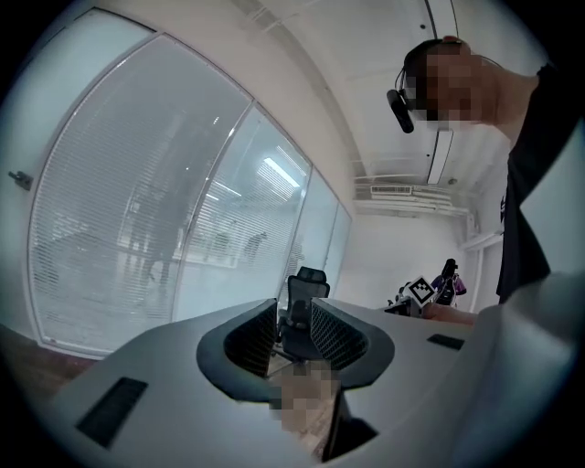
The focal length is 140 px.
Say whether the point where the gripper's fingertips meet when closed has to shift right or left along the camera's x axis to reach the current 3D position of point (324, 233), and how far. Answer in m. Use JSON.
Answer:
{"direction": "right", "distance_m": 0.507}

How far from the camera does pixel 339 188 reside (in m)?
2.38

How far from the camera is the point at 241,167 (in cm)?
94.5

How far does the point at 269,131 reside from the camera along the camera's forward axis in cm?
107.0

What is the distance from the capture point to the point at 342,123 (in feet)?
5.99

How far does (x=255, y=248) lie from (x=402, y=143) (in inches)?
106.84

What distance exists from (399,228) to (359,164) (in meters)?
1.78

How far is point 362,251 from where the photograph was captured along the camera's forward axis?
120.00 inches

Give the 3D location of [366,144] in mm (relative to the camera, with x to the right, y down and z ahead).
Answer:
(1297, -1551, 2014)

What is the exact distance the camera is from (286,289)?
5.116 feet

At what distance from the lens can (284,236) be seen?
4.663 ft

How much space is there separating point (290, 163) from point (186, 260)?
125.0cm

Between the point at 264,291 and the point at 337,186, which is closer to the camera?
the point at 264,291

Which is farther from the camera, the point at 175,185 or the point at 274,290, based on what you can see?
the point at 274,290

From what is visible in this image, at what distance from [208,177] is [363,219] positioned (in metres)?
3.44

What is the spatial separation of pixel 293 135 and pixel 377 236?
9.393ft

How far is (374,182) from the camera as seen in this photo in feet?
9.24

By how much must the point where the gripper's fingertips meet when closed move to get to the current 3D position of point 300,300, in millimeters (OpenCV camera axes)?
(77, 638, 1232)

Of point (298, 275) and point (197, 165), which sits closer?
point (197, 165)

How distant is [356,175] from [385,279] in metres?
2.44

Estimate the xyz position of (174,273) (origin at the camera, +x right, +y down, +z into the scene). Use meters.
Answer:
(-0.718, 0.247, 0.677)

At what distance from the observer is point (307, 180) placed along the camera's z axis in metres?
1.60

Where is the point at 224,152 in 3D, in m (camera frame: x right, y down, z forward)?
(-0.465, -0.560, 0.820)

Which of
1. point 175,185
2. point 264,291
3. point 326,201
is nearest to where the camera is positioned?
point 175,185

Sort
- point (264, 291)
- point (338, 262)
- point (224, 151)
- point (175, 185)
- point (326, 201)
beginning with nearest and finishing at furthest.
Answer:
point (175, 185) → point (224, 151) → point (264, 291) → point (326, 201) → point (338, 262)

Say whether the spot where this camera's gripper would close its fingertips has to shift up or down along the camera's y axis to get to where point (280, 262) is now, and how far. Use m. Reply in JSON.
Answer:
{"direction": "down", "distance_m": 0.256}

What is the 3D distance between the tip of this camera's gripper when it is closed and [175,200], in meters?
0.91
